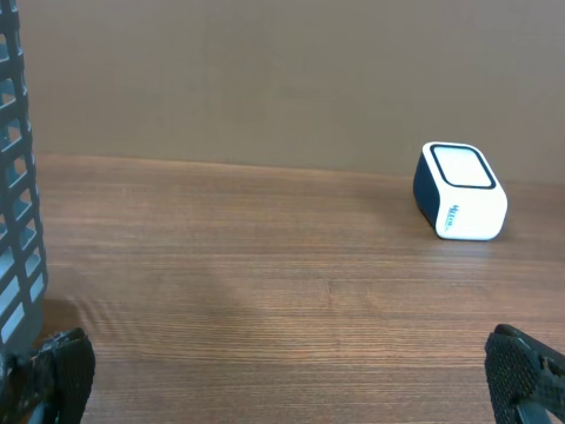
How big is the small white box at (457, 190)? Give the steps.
Real span: about 11.2 cm
Opposite edges: (413, 190), (503, 190)
Span in the image = 503 - 413 = 90 px
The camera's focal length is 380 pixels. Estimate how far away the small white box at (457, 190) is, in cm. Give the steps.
Depth = focal length * real span / span in the image = 380 * 11.2 / 90 = 47.3 cm
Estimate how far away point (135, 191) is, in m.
0.511
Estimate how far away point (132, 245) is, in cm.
41.0
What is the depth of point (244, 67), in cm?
54.7
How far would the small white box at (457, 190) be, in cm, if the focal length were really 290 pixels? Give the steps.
Depth = focal length * real span / span in the image = 290 * 11.2 / 90 = 36.1 cm
